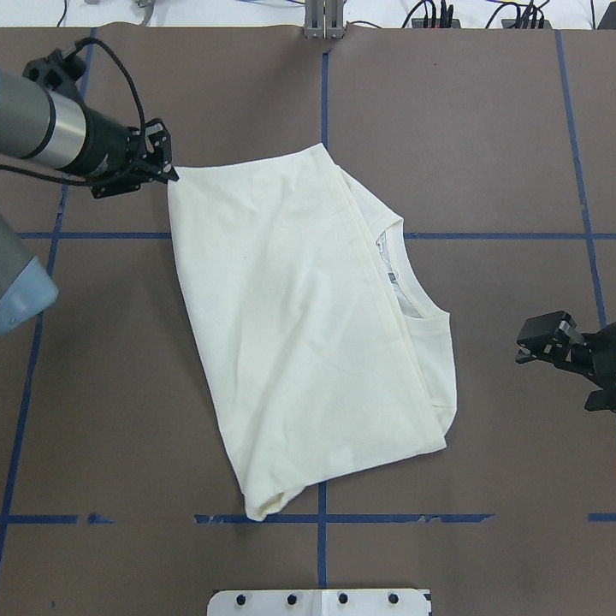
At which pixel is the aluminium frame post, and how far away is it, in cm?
(322, 19), 99.5 cm
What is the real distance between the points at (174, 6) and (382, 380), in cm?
89.0
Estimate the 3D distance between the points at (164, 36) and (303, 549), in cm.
86.0
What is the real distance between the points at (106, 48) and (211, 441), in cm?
68.6
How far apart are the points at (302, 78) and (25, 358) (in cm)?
61.3
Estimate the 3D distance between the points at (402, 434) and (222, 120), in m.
0.58
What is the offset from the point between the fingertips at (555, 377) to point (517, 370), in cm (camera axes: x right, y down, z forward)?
1.4, 1.1, 18.6
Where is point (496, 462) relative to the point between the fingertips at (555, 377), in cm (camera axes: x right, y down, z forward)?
-2.5, 12.8, 14.4
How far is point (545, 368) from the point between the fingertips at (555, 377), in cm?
19.7
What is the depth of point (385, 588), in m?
0.72
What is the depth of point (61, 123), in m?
0.57
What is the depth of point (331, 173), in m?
0.92
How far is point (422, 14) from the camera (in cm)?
116.3
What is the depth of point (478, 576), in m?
0.73
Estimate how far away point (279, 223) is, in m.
0.90
